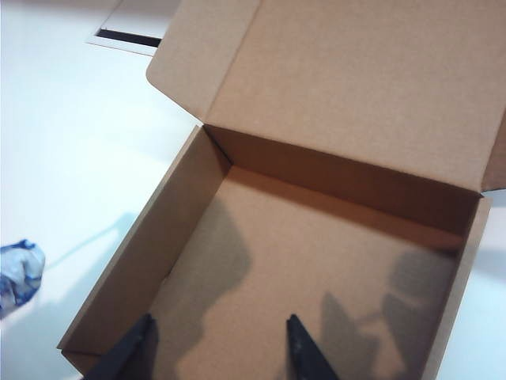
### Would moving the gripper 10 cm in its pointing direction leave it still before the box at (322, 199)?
yes

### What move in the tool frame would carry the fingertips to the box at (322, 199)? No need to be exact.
Go 6 cm right, 7 cm down and 18 cm forward.

